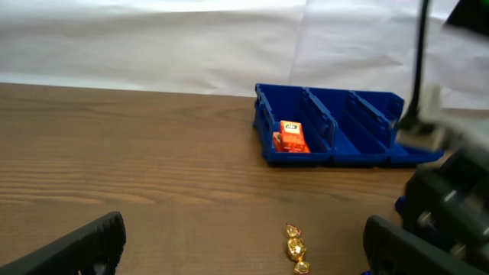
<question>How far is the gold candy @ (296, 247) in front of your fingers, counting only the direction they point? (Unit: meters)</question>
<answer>Roughly 0.119 m</answer>
